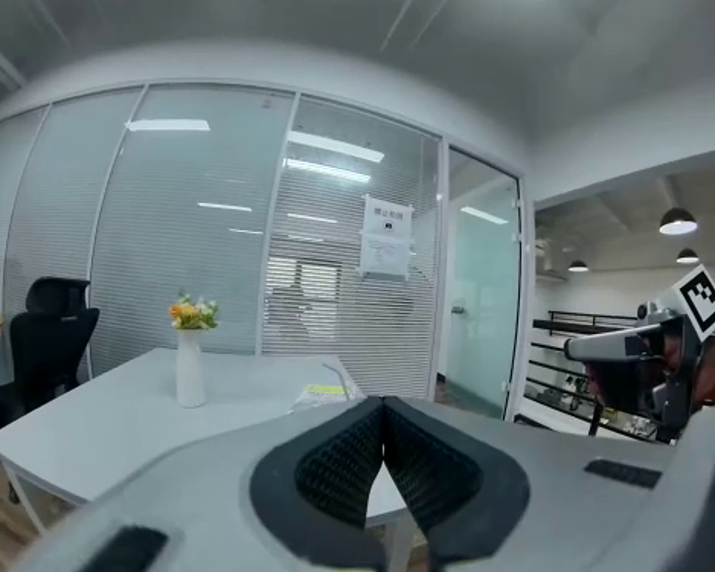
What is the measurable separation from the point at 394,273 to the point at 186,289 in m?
1.194

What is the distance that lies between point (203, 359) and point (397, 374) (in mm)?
1109

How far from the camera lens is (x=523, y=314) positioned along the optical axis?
175.1 cm

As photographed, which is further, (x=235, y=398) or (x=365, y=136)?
(x=365, y=136)

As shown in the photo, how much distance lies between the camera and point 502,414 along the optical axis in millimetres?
1742

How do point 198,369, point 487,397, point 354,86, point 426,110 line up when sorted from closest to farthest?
point 198,369
point 354,86
point 426,110
point 487,397

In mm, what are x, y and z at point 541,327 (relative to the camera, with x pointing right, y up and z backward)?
(1696, -389, -1727)

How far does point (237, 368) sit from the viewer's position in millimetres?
956

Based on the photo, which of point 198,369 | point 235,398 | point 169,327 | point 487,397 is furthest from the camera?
point 487,397

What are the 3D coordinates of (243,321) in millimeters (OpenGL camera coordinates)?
(-620, -189, -1187)

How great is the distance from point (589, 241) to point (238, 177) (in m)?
5.228

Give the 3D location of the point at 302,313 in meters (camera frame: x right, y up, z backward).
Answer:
(-0.307, -0.153, -1.271)

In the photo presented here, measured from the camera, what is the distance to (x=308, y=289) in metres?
1.282

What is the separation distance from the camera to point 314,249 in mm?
1293

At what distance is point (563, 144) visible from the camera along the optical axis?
4.873ft

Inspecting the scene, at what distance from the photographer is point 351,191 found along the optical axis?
1.355 meters

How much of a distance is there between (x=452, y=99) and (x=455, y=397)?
2.548m

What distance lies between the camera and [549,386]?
1672mm

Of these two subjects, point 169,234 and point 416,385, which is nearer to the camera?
point 169,234

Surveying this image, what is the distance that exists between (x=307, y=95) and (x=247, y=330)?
5.010 feet

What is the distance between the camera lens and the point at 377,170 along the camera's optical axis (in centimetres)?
140.3

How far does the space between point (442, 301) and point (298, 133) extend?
144.4 cm
